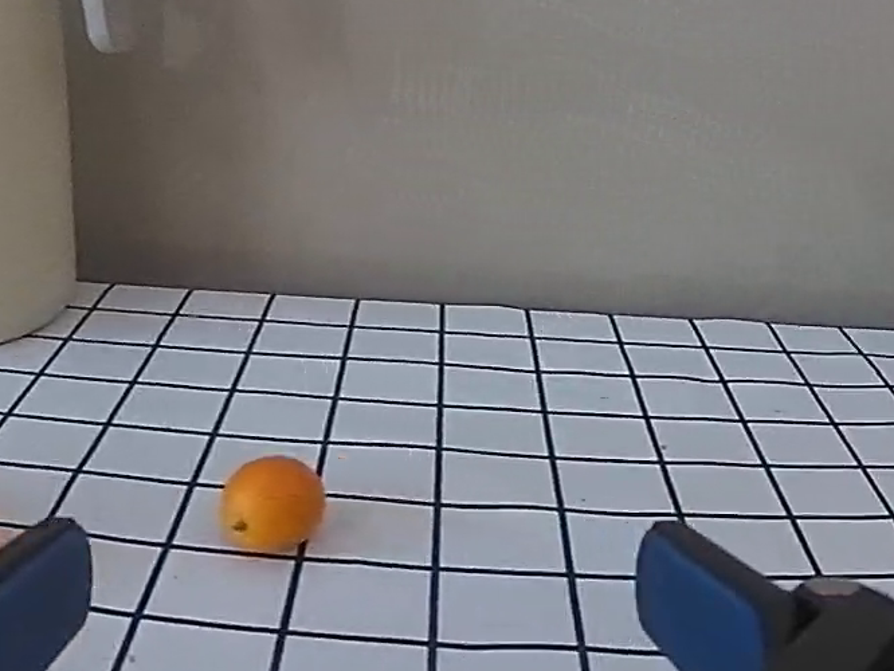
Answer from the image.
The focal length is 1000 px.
### For the orange @ (275, 497) to end up horizontally centred in the image, which way sideways does it need to move?
right

### Is the orange @ (275, 497) small enough across to fit between gripper fingers set to 15 millimeters? Reply YES or NO.
NO.

